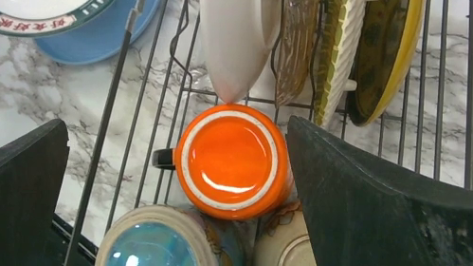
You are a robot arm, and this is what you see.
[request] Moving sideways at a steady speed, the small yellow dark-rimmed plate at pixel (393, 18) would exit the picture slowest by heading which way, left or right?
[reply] left
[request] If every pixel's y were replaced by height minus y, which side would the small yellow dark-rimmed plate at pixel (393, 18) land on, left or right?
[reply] right
